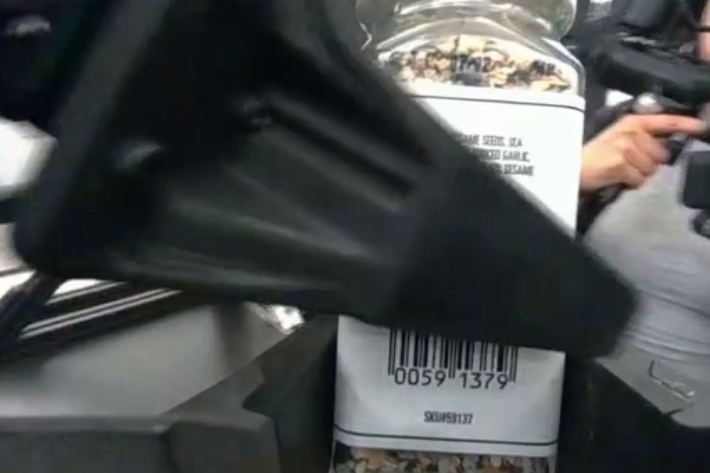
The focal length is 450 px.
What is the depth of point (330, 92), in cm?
6.2
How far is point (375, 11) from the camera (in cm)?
8.7
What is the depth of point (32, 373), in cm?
37.8
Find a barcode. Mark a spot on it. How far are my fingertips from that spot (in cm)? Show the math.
Where the fingertips would meet: at (439, 322), depth ≈ 11.0 cm
Barcode: at (416, 350), depth ≈ 8.1 cm
Ahead = object depth - fingertip depth = 8.1 - 11.0 = -2.9 cm
Right of the fingertips ≈ -0.7 cm
Down from the fingertips ≈ 0.0 cm
Straight-line distance = √(ahead² + right² + down²) = √((-2.9)² + (-0.7)² + 0.0²) = 3.0 cm
